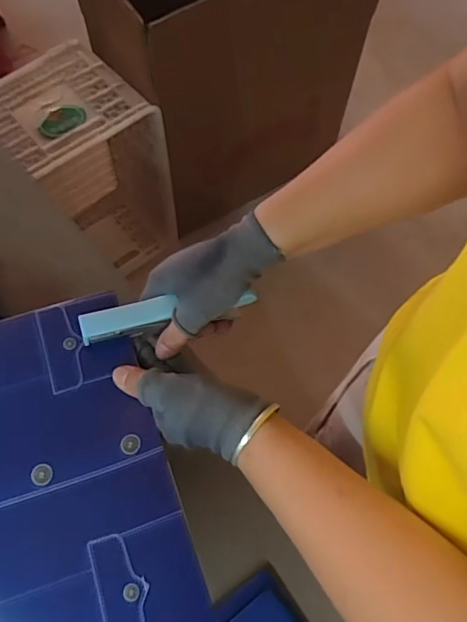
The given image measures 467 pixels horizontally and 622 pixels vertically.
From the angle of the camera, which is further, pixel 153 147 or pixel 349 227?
pixel 153 147

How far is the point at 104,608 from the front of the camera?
1.011 feet

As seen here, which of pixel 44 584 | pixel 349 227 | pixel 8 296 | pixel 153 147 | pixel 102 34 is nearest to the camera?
pixel 44 584

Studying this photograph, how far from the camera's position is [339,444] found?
749mm

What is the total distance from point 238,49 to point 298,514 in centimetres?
99.4

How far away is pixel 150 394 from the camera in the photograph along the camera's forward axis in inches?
14.58

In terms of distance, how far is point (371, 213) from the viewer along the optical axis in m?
0.395

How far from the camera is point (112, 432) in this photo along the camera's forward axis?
37.8cm

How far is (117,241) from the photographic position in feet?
4.873

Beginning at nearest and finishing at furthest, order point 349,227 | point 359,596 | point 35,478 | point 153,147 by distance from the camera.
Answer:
point 359,596
point 35,478
point 349,227
point 153,147

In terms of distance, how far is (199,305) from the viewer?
1.305ft

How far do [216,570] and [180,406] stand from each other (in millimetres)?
184

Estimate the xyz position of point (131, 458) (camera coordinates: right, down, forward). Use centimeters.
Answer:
(-7.9, 11.4, 36.4)

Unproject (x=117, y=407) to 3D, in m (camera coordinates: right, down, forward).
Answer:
(-0.096, 0.080, 0.391)

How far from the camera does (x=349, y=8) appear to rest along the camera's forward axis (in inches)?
44.29

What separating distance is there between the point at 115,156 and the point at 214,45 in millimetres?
522

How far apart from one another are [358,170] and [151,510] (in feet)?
0.965

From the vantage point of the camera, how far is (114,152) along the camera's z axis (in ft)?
4.669

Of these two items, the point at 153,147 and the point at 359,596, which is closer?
the point at 359,596

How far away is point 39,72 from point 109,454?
3.342 ft

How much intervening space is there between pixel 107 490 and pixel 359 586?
0.606 ft

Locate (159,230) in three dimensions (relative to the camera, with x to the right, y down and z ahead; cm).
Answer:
(-22.1, -22.8, 144.2)
